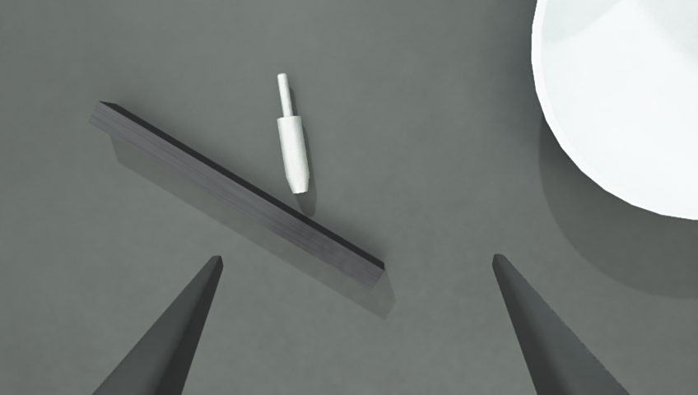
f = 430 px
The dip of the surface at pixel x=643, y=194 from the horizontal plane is 59 deg.
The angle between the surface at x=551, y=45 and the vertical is 43 deg.
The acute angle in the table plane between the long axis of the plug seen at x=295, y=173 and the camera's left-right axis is 82 deg.
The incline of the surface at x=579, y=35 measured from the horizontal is 20 deg.
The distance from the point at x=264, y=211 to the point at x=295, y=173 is 2 cm.
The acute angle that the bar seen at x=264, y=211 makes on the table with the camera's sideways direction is 30 deg.
